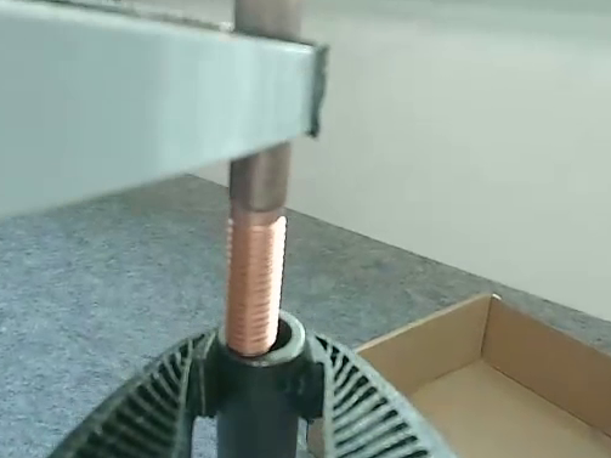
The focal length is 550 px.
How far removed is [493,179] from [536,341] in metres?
0.167

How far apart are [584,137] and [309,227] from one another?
0.869 feet

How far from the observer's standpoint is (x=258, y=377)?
0.107 meters

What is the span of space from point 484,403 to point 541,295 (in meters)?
0.169

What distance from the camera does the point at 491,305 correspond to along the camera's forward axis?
36.2 centimetres

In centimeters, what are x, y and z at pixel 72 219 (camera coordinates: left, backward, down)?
(23.7, -55.3, -1.0)

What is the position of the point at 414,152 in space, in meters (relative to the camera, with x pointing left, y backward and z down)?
(-0.099, -0.503, -0.070)

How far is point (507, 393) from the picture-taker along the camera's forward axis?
0.347m

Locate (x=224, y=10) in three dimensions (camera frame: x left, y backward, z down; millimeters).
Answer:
(86, -583, -231)

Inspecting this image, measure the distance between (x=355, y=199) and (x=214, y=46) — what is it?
0.497m

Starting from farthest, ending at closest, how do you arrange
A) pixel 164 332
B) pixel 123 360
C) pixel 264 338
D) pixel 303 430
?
pixel 164 332, pixel 123 360, pixel 303 430, pixel 264 338

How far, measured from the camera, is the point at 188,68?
0.062m

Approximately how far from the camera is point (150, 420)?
91mm

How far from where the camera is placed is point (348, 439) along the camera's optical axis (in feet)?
0.293

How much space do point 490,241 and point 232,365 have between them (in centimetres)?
41.6

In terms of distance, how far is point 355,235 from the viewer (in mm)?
561

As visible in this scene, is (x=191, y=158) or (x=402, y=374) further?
(x=402, y=374)

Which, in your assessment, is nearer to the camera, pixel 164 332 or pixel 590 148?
pixel 164 332

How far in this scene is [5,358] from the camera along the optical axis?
1.125ft

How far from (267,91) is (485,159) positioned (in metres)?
0.419

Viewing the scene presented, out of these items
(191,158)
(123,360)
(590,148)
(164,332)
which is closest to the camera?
(191,158)

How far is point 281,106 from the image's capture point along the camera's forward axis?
3.29 inches

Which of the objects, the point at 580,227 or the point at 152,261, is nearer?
the point at 580,227
